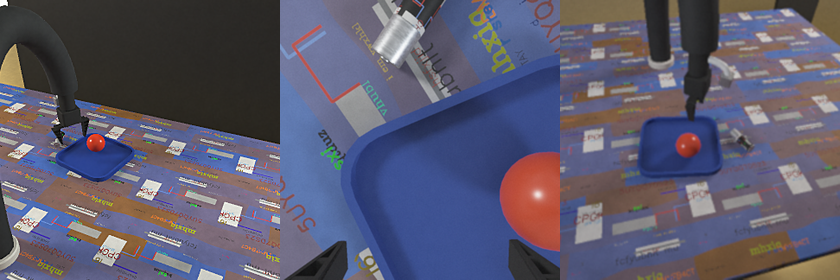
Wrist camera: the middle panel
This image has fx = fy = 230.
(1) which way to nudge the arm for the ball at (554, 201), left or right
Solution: right
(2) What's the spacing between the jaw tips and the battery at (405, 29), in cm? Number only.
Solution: 11.9
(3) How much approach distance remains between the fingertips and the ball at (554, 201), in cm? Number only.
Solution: 1.8
